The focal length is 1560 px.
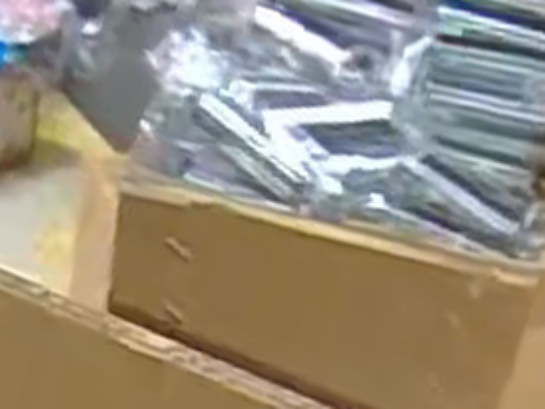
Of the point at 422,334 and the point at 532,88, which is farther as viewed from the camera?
the point at 532,88

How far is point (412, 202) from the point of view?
54.4 cm

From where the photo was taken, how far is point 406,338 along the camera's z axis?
525 mm

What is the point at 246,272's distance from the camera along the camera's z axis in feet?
1.730

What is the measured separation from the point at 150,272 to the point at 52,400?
108 mm

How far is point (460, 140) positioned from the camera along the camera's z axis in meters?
0.588

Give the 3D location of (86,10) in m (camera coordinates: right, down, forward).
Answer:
(-0.107, -0.112, 0.897)

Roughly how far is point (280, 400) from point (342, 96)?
16.8 cm

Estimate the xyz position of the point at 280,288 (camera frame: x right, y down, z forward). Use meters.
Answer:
(0.003, 0.028, 0.528)

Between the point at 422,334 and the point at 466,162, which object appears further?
the point at 466,162

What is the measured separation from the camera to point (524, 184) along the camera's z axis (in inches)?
22.78

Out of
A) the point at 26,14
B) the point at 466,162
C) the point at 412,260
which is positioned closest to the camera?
the point at 412,260

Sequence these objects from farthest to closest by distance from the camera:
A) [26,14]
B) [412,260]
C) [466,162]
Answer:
[26,14], [466,162], [412,260]

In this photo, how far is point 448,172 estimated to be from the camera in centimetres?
56.0

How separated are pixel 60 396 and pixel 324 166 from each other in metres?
0.141

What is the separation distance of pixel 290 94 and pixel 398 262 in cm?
8.9

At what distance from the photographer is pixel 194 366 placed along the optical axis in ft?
1.338

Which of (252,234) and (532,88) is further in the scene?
(532,88)

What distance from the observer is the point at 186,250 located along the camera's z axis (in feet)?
1.736

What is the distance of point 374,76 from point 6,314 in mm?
178

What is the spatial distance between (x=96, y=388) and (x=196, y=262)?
0.109 meters

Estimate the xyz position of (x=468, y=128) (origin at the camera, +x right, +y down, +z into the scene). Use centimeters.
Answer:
(7.3, -2.8, 59.0)

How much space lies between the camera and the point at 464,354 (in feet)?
1.715
